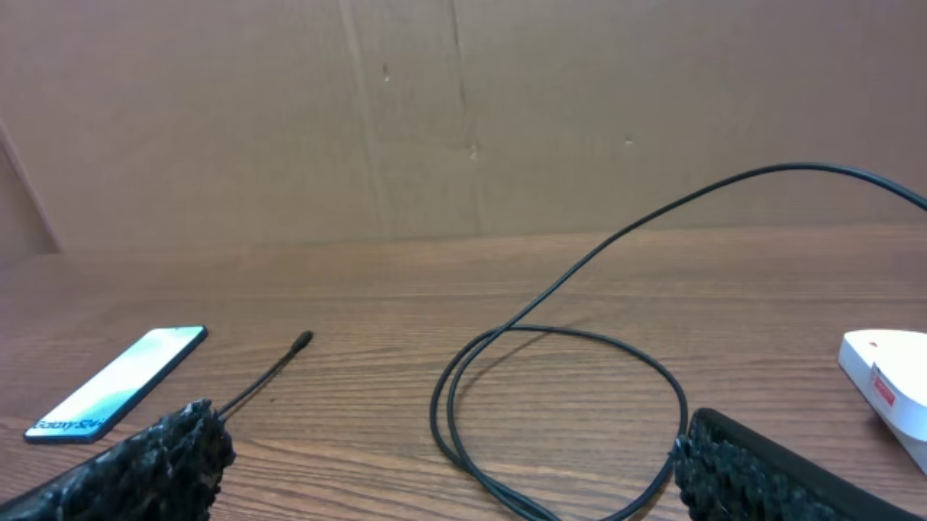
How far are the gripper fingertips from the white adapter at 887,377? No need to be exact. Approximately 31 cm.
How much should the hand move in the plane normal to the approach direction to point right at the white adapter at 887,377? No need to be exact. Right by 25 cm, then down by 10 cm.
